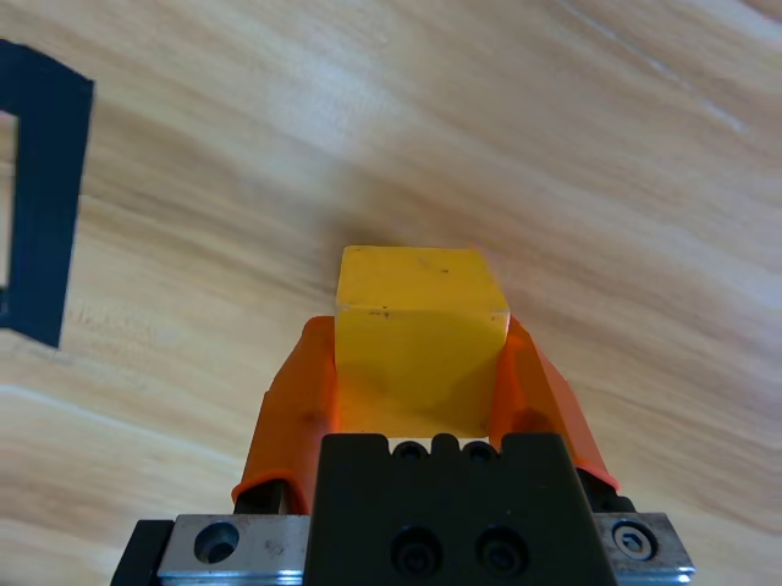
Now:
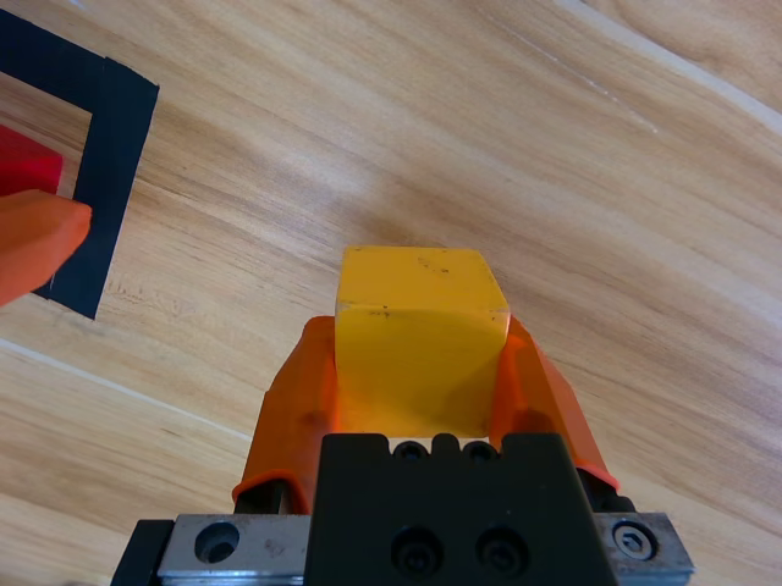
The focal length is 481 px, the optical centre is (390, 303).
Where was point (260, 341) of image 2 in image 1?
[249, 370]
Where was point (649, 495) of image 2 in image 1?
[681, 516]
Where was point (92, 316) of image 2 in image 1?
[56, 346]
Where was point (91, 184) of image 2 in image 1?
[31, 202]
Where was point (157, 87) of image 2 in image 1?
[91, 82]
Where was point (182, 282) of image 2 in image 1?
[153, 309]
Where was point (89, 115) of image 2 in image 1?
[15, 118]
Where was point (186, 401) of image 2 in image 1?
[172, 429]
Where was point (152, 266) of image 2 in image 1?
[116, 293]
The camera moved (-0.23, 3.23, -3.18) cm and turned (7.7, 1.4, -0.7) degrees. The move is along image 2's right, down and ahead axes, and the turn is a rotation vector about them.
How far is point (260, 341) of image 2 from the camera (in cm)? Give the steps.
Match in image 1: (249, 370)
Lens distortion: small
With the camera's turn undone = (249, 370) rotated by (-7.7, -1.4, 0.7) degrees = (231, 436)
Disparity in y = 436 - 341 = 95 px
Pixels from centre = 436 - 303 = 133 px
Depth = (focal length * move down - pixels from centre * move ahead) / disparity = (481 * 3.23 - 133 * (-3.18)) / 95 = (1553.63 - (-422.94)) / 95 = 1976.57 / 95 = 20.8 cm
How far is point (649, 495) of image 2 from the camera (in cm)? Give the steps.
Match in image 1: (681, 516)
Lens distortion: small
With the camera's turn undone = (681, 516) rotated by (-7.7, -1.4, 0.7) degrees = (682, 599)
Disparity in y = 599 - 495 = 104 px
Pixels from centre = 599 - 303 = 296 px
Depth = (focal length * move down - pixels from centre * move ahead) / disparity = (481 * 3.23 - 296 * (-3.18)) / 104 = (1553.63 - (-941.28)) / 104 = 2494.91 / 104 = 24.0 cm
